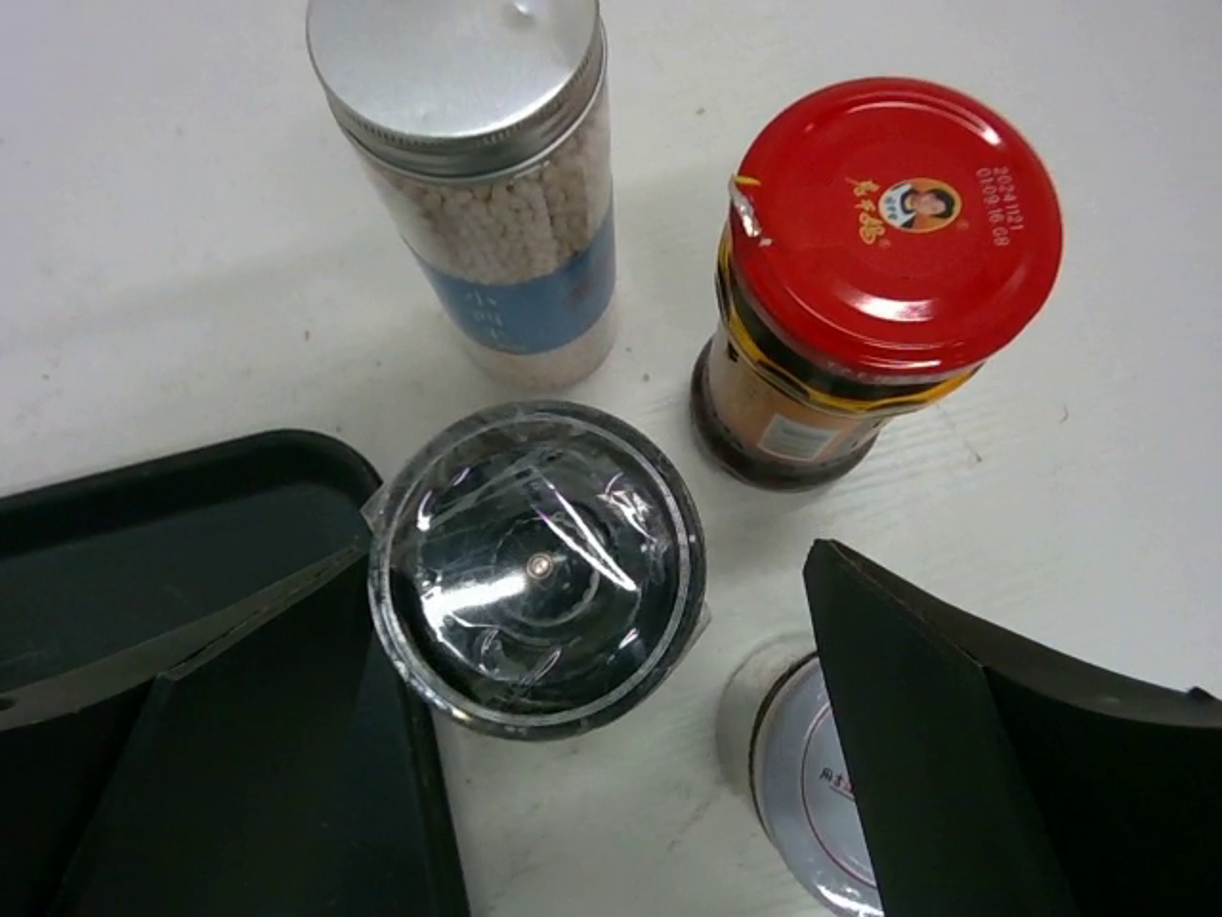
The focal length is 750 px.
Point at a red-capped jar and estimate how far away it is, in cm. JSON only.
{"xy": [888, 253], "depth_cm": 14.4}
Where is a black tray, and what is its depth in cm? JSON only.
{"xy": [125, 558], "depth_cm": 27.0}
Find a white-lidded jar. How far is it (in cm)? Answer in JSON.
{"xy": [468, 104], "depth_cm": 13.8}
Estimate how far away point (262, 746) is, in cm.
10.1
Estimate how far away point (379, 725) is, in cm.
25.6
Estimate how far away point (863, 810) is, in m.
0.116
